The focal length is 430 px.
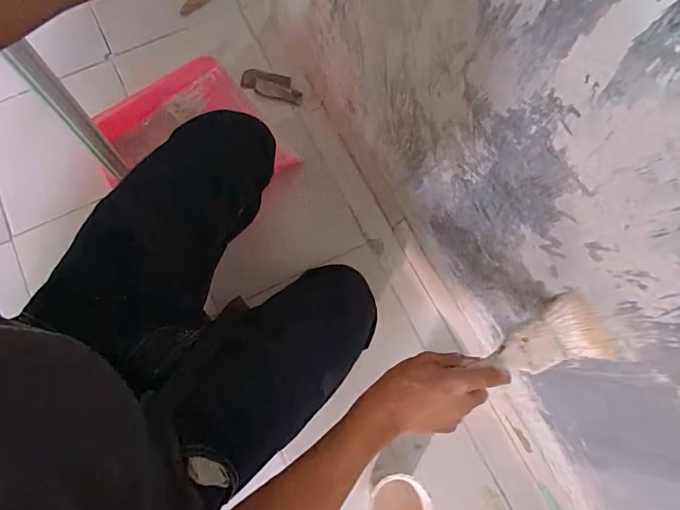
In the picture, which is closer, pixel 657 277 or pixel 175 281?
pixel 657 277

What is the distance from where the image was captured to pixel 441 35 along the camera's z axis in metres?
0.431

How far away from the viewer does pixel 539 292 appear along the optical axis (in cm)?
49.9

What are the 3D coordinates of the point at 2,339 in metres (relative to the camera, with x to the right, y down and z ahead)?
(-0.238, 0.059, 0.278)

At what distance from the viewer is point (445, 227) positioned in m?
0.635

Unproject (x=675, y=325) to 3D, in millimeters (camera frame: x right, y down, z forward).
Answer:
(254, 52, 371)

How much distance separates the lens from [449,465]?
2.589 feet

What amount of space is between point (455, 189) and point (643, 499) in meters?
0.387

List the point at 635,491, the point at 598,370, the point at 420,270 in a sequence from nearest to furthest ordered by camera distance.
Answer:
the point at 598,370, the point at 635,491, the point at 420,270

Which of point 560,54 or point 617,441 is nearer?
point 560,54

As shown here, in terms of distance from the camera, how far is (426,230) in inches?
27.35

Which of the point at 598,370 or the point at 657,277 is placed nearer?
the point at 657,277

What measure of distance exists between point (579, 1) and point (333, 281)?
1.564 ft

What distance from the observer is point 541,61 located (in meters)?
0.355

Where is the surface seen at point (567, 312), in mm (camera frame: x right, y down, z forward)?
(223, 55, 468)

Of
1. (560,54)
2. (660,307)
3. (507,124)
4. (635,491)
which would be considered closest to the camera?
(560,54)

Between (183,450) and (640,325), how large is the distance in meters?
0.431

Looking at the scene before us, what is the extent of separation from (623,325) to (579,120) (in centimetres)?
19.2

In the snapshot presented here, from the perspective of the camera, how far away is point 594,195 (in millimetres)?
374

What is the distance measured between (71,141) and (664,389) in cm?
96.3

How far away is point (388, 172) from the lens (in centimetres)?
70.5

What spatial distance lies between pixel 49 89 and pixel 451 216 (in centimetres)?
53.9

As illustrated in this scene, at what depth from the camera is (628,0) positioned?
280 millimetres
